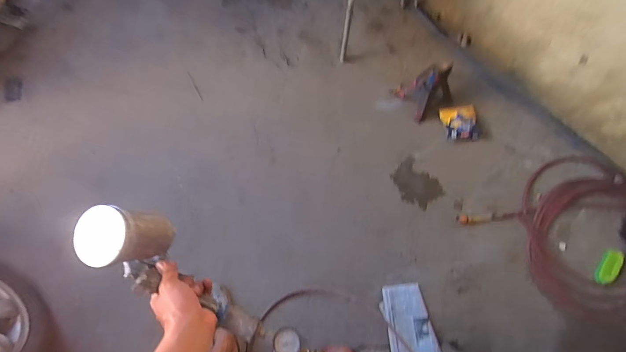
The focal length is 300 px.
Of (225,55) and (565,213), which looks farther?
(225,55)

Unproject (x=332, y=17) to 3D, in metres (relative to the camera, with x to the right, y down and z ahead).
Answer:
(0.084, -0.681, 1.288)

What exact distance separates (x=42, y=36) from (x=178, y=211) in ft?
3.32

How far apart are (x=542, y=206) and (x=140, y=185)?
157.3cm

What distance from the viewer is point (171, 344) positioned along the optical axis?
364 mm

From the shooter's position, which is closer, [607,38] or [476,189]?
[607,38]

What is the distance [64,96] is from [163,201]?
25.06 inches

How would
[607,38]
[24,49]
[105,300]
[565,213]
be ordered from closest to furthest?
1. [607,38]
2. [565,213]
3. [105,300]
4. [24,49]

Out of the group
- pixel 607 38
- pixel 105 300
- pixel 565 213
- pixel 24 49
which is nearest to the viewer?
pixel 607 38

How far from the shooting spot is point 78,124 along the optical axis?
4.211 feet

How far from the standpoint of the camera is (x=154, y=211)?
1.22 m

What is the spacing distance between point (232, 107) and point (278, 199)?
42.9 centimetres

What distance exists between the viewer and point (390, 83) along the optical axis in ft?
4.08

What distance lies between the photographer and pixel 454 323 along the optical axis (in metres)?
1.11

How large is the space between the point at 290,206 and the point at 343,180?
23.5 cm

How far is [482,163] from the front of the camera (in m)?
1.18

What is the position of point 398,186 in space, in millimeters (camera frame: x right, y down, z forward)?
(347, 44, 1213)

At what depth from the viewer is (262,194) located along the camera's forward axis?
121.7 centimetres

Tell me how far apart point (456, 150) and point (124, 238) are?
117.3cm

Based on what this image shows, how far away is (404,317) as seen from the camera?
1124mm

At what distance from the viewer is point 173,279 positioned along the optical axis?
432 millimetres

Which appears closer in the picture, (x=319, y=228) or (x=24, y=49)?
(x=319, y=228)

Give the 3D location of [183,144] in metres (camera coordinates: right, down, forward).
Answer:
(-0.546, -0.135, 1.262)
